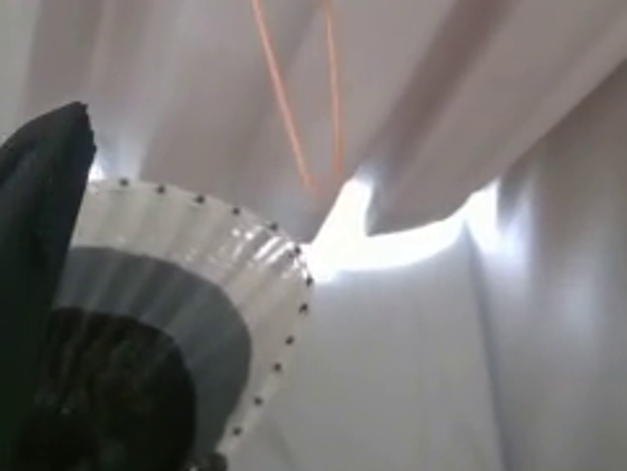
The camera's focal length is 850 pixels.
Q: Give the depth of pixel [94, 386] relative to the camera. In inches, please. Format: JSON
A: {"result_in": 45.4}
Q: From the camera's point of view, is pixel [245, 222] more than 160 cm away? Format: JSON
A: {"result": false}
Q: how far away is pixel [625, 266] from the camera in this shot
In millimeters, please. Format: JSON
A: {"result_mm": 1230}
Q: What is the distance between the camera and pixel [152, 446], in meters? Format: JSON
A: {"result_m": 1.119}
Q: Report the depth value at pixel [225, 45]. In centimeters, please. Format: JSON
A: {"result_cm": 103.8}
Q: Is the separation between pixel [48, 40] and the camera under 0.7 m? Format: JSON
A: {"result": false}
